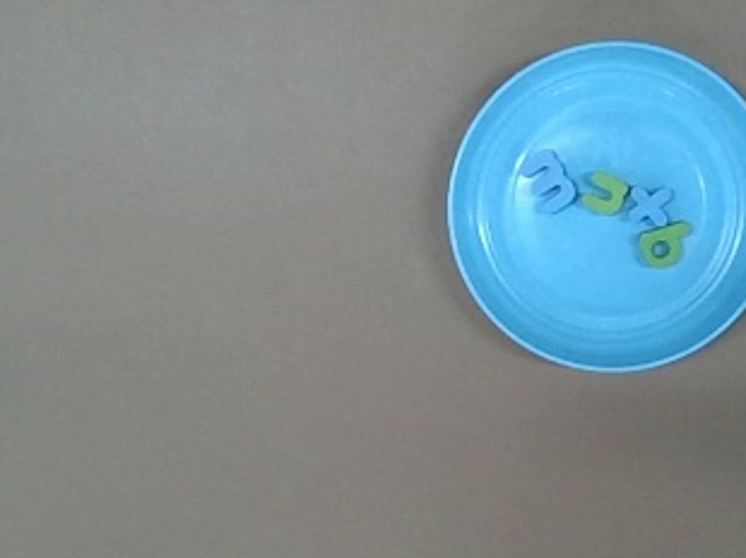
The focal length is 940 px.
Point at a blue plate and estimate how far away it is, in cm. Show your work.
Location: (617, 203)
Edges: (497, 324), (732, 89)
Apparent size = √((732 - 497)² + (324 - 89)²) = 332 px
Real size ≈ 19.9 cm
Depth = focal length · real size / apparent size = 940 · 19.9 / 332 = 56.3 cm
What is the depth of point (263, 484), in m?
0.626
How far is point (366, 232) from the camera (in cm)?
60.3
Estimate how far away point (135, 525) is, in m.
0.637
